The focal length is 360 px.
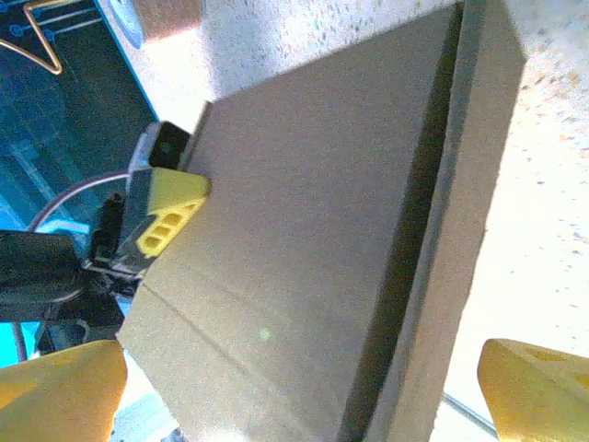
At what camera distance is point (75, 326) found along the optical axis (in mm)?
317

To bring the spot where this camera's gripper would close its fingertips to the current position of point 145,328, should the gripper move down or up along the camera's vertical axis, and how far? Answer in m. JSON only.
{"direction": "down", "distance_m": 0.029}

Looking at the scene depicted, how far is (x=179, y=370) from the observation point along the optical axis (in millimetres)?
177

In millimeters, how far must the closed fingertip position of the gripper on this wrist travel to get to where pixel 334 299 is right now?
27

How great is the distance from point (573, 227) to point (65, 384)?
0.626 ft

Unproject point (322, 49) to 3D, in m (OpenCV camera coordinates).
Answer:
(0.017, -0.110, 0.224)

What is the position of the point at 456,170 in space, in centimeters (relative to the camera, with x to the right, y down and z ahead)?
(4.4, -1.5, 9.8)

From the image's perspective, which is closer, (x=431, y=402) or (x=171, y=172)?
(x=431, y=402)

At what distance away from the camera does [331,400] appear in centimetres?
10.5

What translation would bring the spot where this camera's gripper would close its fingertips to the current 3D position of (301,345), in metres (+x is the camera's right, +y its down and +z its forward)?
(0.000, 0.006, 0.029)

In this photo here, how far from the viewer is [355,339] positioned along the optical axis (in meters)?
0.105

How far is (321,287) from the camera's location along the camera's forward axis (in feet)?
0.400

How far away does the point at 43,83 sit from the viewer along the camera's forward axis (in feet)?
2.058

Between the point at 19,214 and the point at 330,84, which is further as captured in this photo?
the point at 19,214

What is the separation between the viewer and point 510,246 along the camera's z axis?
0.617ft

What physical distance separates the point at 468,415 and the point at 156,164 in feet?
1.111

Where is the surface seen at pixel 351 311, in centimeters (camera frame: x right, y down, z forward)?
(1.7, 2.6, 10.9)

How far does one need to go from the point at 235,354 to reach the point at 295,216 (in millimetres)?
63

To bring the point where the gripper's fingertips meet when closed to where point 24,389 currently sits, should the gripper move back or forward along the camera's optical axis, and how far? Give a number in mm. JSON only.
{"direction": "back", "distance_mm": 22}

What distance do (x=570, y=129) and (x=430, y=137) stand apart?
73 millimetres

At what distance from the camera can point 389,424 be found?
93mm

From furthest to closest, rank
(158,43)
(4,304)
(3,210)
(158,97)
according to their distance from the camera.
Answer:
(3,210) > (158,97) > (158,43) > (4,304)

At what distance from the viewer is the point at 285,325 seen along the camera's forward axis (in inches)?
5.15

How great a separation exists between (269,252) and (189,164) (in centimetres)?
13.7

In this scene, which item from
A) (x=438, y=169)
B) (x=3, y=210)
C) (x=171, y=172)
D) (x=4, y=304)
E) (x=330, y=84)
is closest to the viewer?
(x=438, y=169)

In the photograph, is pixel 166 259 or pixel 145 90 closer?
pixel 166 259

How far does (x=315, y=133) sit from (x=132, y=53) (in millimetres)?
572
